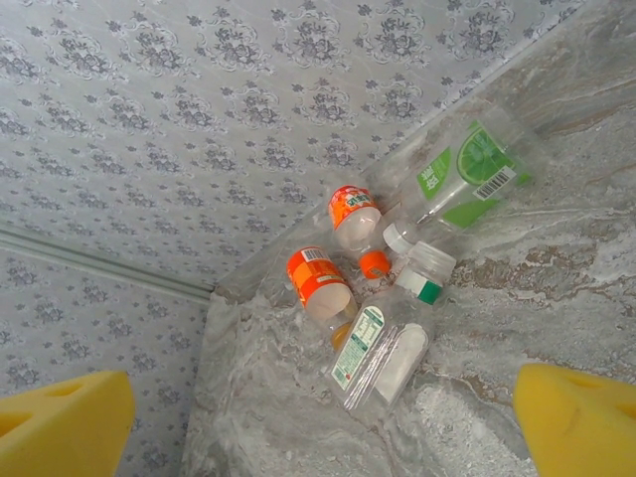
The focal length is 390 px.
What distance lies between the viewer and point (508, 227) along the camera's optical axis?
336 millimetres

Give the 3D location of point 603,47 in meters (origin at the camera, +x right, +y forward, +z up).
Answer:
(0.237, 0.321, 0.160)

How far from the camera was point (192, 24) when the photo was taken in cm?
39.8

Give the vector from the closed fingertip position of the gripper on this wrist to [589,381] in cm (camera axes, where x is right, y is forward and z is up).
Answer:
(5.5, -1.4, 0.6)

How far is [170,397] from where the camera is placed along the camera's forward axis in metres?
0.809

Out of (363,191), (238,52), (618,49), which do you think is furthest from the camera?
(363,191)

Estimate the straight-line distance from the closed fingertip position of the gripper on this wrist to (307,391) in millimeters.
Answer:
420

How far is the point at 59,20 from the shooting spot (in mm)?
399

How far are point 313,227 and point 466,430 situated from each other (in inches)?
14.85

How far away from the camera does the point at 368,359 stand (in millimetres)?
333

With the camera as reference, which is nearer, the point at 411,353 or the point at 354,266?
the point at 411,353

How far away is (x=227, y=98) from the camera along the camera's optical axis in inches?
18.75

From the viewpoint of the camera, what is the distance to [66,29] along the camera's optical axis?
40.6cm

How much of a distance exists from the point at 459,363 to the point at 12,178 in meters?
0.705

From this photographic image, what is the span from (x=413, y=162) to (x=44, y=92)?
0.463 m

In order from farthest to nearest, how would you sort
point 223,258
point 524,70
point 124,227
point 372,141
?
point 223,258
point 124,227
point 372,141
point 524,70

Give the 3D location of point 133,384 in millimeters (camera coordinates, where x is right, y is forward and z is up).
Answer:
(-375, 777, -293)

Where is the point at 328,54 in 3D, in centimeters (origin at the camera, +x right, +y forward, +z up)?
(1.0, 42.3, 20.2)

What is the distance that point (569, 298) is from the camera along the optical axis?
10.86 inches

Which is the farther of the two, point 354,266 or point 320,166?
point 320,166

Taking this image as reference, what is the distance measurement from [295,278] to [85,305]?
1.791ft

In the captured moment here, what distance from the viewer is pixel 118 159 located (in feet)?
1.881

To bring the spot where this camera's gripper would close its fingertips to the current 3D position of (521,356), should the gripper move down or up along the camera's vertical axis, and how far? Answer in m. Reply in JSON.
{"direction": "down", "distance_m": 0.053}

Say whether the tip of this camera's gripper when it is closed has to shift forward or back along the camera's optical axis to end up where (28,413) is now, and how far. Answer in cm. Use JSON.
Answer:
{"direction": "back", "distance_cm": 2.4}

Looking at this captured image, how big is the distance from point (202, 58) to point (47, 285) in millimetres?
596

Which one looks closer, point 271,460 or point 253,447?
point 271,460

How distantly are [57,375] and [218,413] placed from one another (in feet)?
1.039
